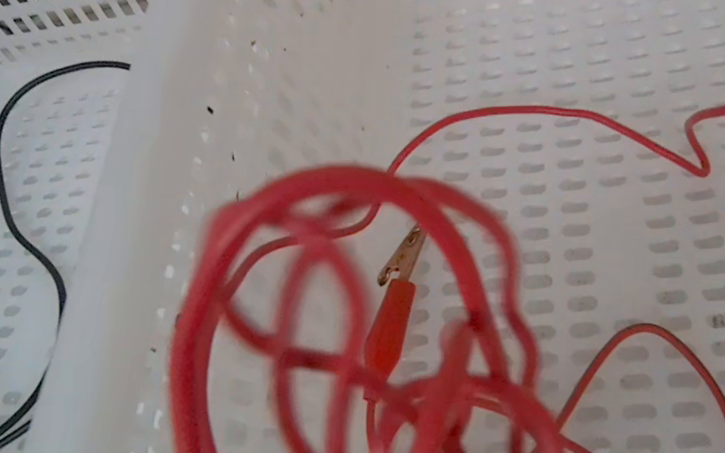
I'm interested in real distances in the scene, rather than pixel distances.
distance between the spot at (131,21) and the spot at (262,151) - 18.0 centimeters.
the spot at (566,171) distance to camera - 23.6 centimeters.
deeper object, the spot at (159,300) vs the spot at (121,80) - The spot at (121,80).
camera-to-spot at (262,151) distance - 19.8 centimeters.
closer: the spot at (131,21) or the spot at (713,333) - The spot at (713,333).
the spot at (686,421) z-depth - 18.2 centimeters.
